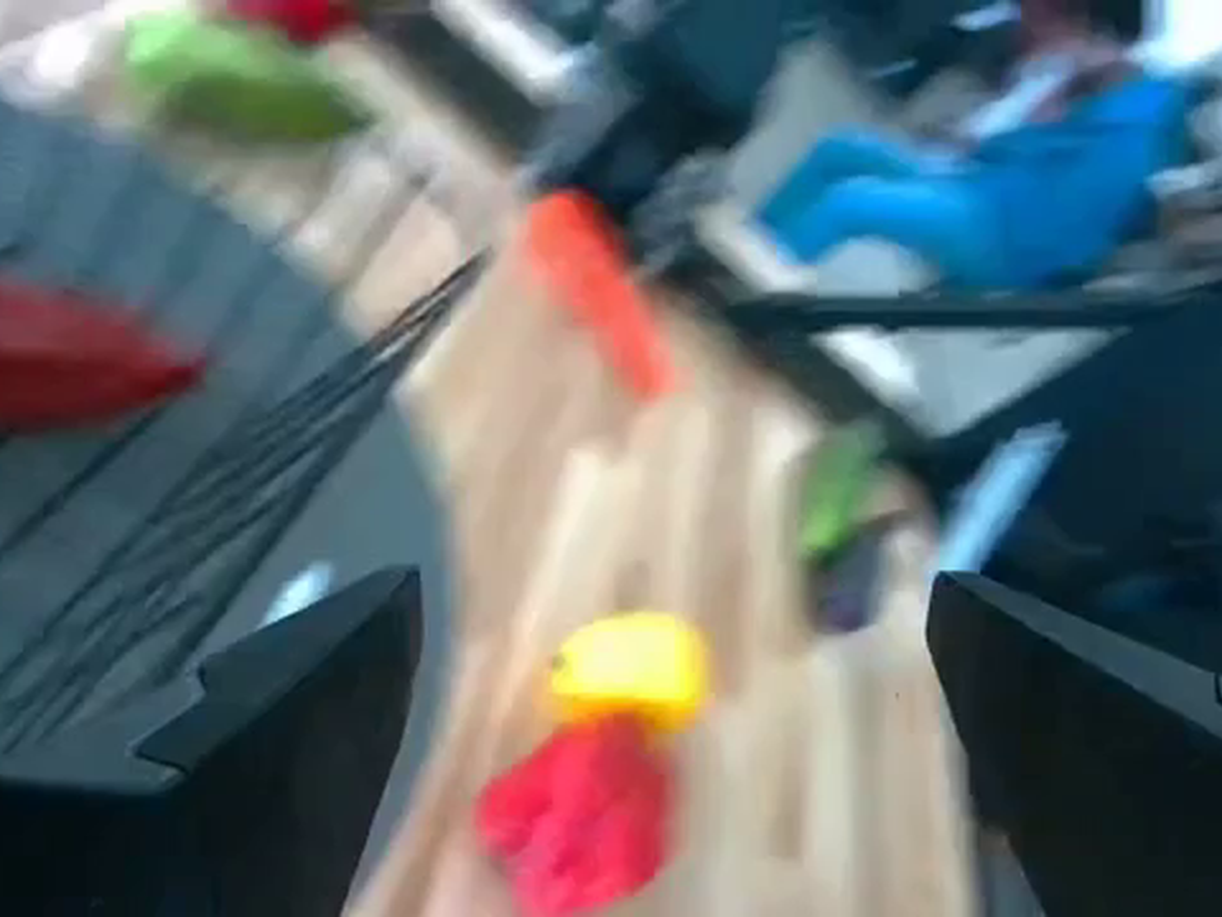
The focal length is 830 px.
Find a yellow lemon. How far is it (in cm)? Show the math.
Position in the image: (632, 661)
Edges: (553, 671), (706, 671)
Apparent span = 706 - 553 = 153 px
True span ≈ 6.6 cm
Distance from the camera = focal length · true span / apparent span = 830 · 6.6 / 153 = 35.8 cm
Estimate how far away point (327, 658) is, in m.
0.077
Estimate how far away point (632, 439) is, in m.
0.481
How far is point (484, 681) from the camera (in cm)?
33.4
